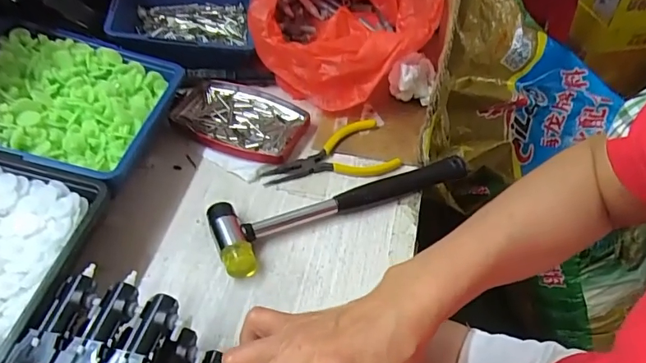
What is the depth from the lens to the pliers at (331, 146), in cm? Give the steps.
Edges: (264, 184), (379, 126)
Real span across the view ≈ 12.1 cm
Span in the image = sqrt((379 - 264)^2 + (184 - 126)^2) = 129 px
Focal length ≈ 470 px
Distance = focal length * real span / span in the image = 470 * 12.1 / 129 = 44.1 cm
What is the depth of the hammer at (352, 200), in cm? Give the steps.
Edges: (209, 225), (466, 174)
Real span across the view ≈ 22.6 cm
Span in the image = sqrt((466 - 209)^2 + (225 - 174)^2) = 262 px
Distance = focal length * real span / span in the image = 470 * 22.6 / 262 = 40.5 cm
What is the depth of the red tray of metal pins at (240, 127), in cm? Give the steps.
Edges: (179, 100), (298, 142)
Real span across the view ≈ 12.4 cm
Span in the image = sqrt((298 - 179)^2 + (142 - 100)^2) = 126 px
Distance = focal length * real span / span in the image = 470 * 12.4 / 126 = 46.3 cm
